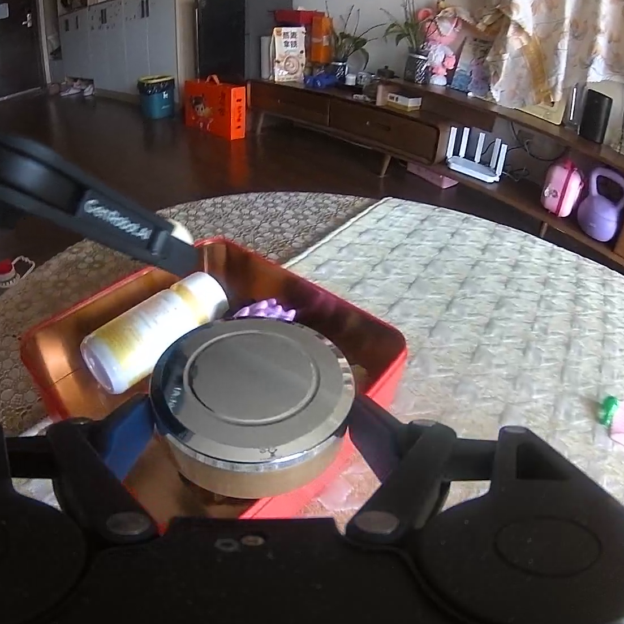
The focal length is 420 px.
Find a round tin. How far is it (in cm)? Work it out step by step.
Pixel: (254, 399)
Endpoints: (152, 408), (350, 408)
Span in the image = 350 - 152 = 198 px
True span ≈ 5.6 cm
Distance = focal length · true span / span in the image = 420 · 5.6 / 198 = 11.9 cm
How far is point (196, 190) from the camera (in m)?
1.741
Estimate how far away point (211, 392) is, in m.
0.119
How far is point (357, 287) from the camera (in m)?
0.390
